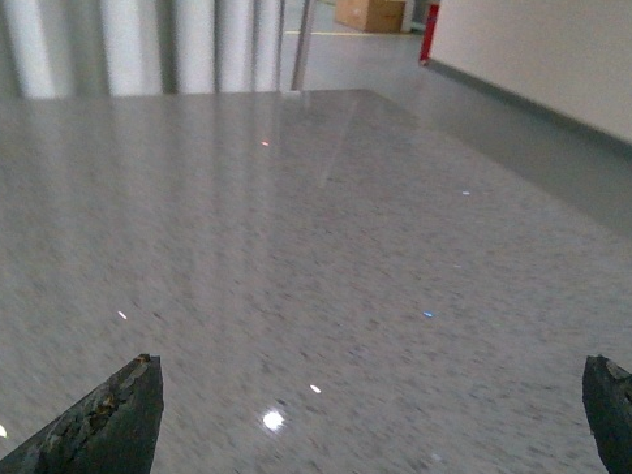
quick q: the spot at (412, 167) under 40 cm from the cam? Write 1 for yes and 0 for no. 0
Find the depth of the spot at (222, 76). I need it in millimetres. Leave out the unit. 652
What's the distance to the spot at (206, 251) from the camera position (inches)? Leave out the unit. 14.2
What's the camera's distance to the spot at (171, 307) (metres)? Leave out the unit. 0.302
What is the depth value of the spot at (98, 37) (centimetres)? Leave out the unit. 60.3
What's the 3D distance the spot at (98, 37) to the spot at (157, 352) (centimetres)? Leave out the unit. 47.4
